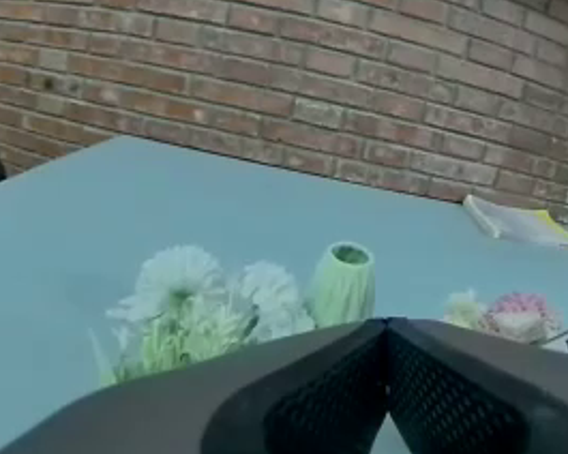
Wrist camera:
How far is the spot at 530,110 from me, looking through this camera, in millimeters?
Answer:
about 607 mm
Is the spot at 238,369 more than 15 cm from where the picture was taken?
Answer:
no
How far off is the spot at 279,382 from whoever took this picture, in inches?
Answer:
about 3.0 in
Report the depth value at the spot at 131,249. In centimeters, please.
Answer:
about 41.8 cm
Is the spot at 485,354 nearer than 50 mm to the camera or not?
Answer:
no
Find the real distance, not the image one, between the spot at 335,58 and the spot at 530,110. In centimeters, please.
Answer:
about 51.1 cm
